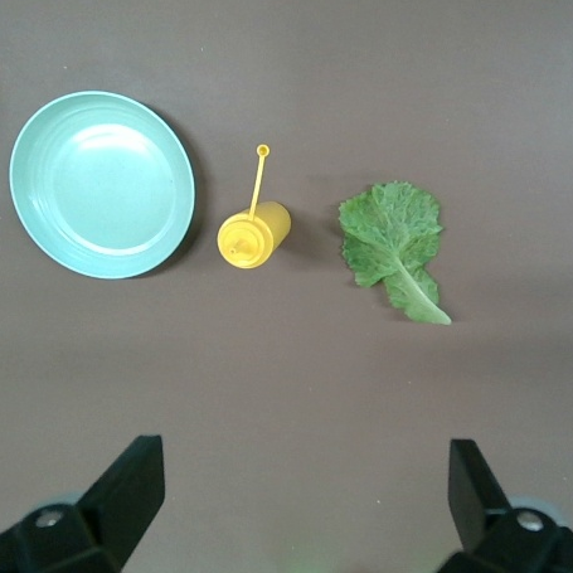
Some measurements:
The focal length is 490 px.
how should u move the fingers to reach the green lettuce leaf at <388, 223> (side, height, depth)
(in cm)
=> Right: 6.4 cm, up: 7.0 cm, forward: 37.9 cm
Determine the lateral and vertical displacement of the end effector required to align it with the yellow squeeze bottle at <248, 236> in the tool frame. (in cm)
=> Left: 6.5 cm, up: 6.2 cm
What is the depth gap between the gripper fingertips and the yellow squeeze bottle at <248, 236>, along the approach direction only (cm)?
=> About 24.7 cm
